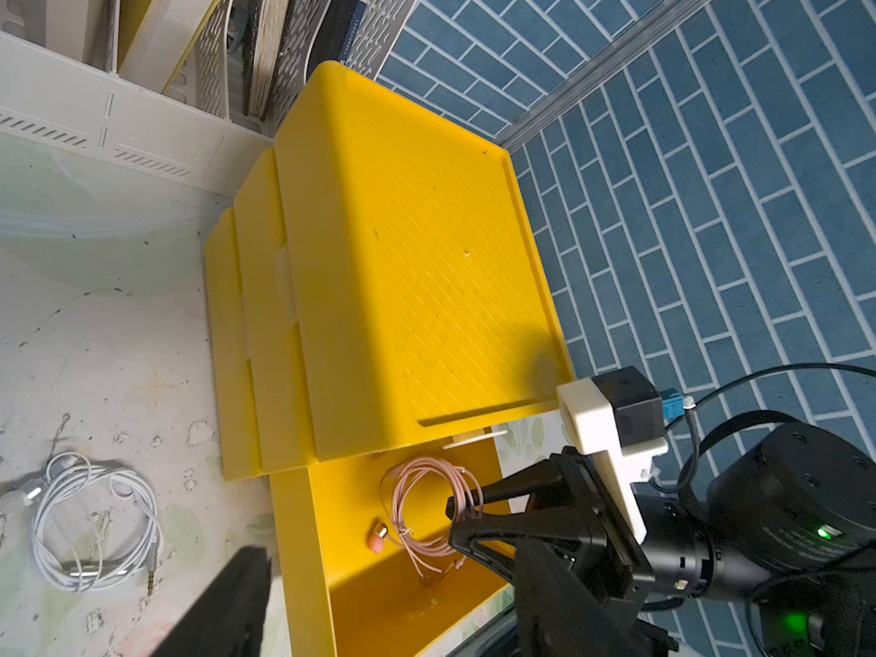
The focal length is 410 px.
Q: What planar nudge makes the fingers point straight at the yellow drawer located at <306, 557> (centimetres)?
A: Move the gripper 5.1 cm to the left and 14.5 cm down.
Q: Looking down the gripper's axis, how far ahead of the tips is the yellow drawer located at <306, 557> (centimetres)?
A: Approximately 9.8 cm.
